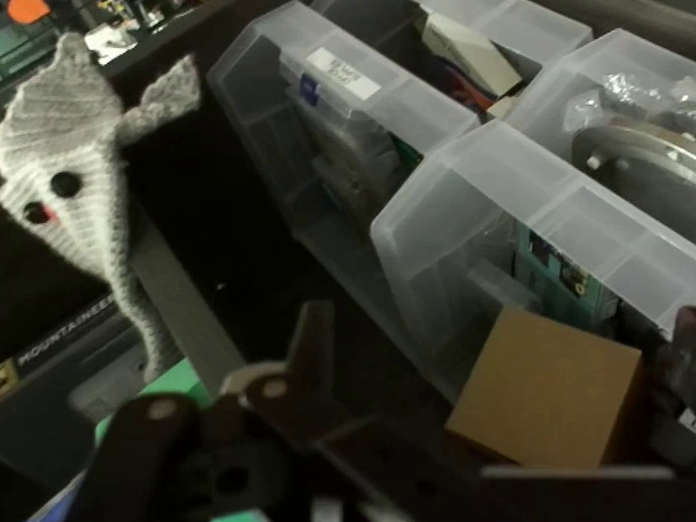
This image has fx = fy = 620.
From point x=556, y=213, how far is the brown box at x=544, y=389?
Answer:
4.8 inches
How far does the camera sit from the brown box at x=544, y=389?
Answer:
15.8 inches
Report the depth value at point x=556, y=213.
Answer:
14.0 inches
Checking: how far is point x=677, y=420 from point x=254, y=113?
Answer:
18.4 inches
